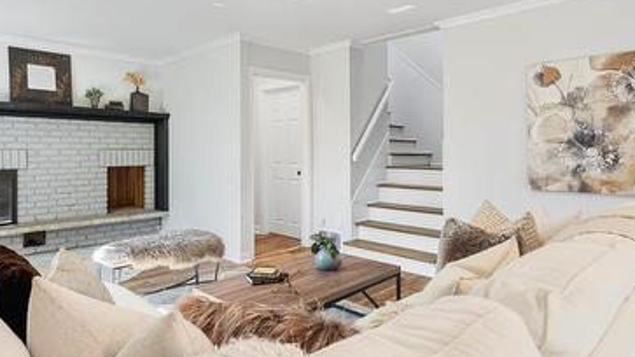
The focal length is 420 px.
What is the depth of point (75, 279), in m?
1.33
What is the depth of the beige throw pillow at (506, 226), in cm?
206.1
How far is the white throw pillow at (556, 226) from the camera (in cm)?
206.4
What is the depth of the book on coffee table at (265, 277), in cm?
248.7
